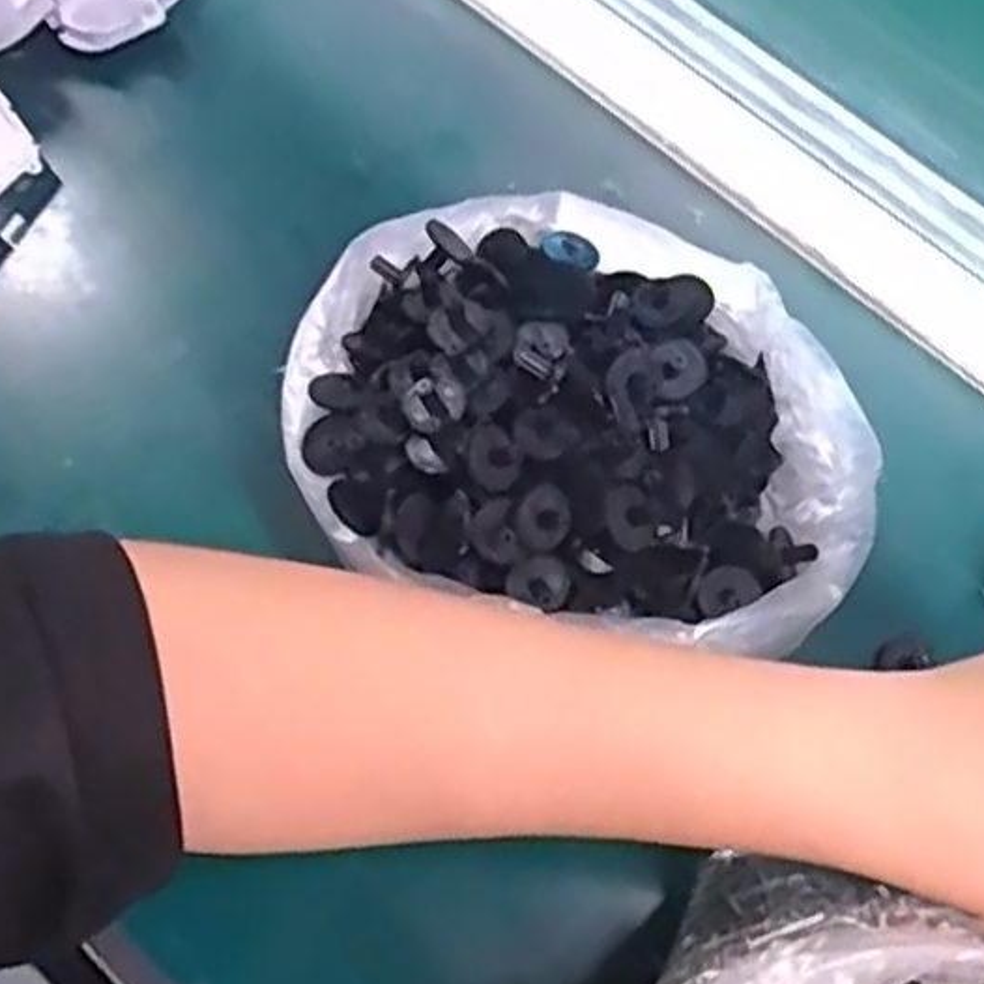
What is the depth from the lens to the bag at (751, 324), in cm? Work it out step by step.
Opposite edges: (280, 429), (872, 429)
Real size parallel to the image plane ≈ 20.1 cm
Size in the image = 872 − 280 = 592 px
Focal length ≈ 1100 px
Distance from the camera = focal length × real size ÷ size in the image = 1100 × 20.1 ÷ 592 = 37.3 cm
